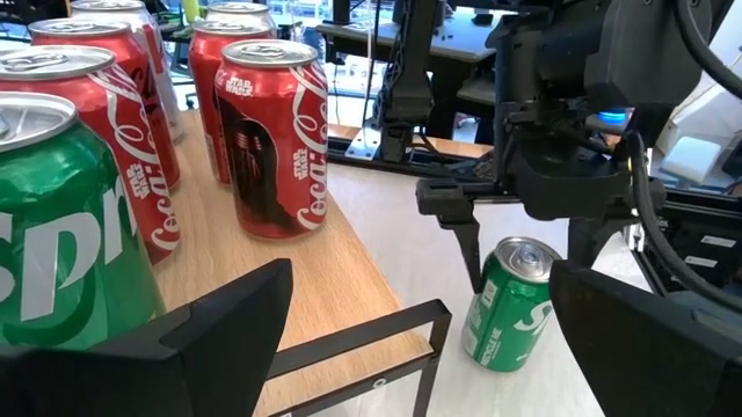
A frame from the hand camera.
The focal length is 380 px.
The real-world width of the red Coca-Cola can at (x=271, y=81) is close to 5.9 cm.
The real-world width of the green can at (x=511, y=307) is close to 5.6 cm.
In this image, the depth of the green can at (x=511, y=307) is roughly 30.3 cm.
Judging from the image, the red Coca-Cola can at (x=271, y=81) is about 12.4 cm long.
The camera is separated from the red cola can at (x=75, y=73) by 16.5 cm.
